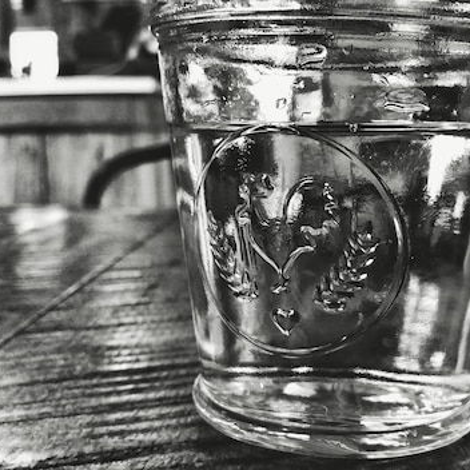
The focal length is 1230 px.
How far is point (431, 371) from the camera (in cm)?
27.7
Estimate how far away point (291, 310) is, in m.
0.274
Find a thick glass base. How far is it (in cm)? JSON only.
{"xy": [341, 421], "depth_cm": 27.3}
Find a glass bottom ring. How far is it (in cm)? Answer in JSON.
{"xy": [341, 438], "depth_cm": 27.2}
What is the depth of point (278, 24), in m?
0.269
